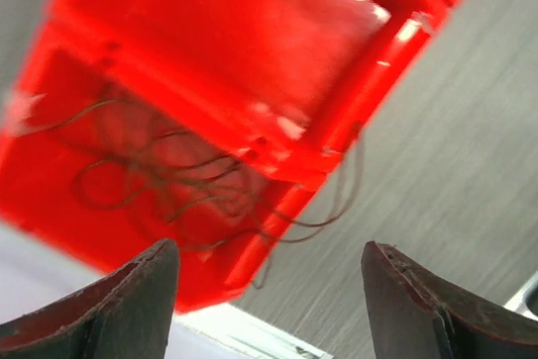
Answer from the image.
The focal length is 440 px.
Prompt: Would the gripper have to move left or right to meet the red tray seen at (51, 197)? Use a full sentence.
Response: The red tray seen at (51, 197) lies to the gripper's left.

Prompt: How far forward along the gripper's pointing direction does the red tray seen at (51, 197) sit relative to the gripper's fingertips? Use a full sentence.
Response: To be level with the red tray seen at (51, 197), the gripper must still advance 9.8 cm.

